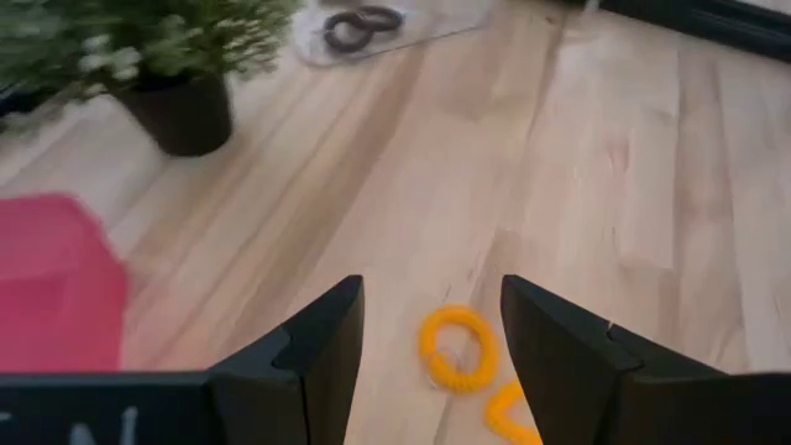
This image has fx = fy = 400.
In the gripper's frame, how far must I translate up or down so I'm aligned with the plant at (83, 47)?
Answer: Up by 7.0 cm.
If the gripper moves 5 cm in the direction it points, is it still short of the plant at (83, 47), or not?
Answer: Yes.
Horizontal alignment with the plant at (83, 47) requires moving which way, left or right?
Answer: Left.
